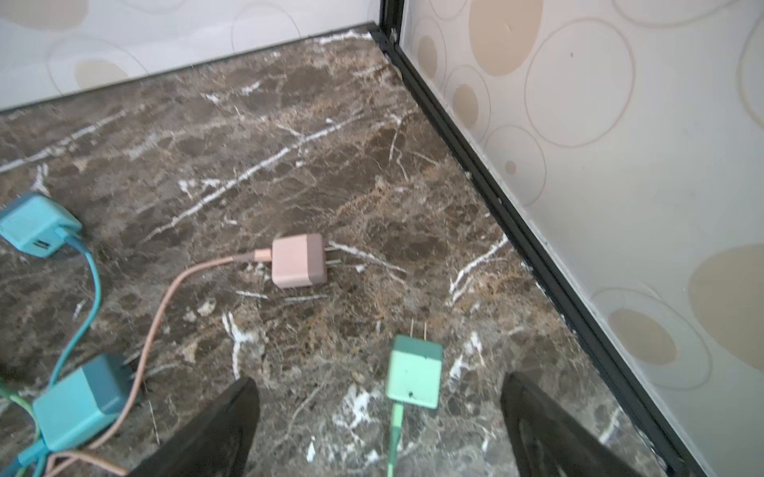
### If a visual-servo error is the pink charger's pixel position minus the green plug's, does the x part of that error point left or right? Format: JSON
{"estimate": "left"}

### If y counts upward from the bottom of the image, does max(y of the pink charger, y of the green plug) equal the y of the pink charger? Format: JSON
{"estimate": "yes"}

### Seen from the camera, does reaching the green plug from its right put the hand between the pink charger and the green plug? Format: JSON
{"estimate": "no"}

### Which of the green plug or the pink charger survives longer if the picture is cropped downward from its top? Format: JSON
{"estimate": "the green plug"}

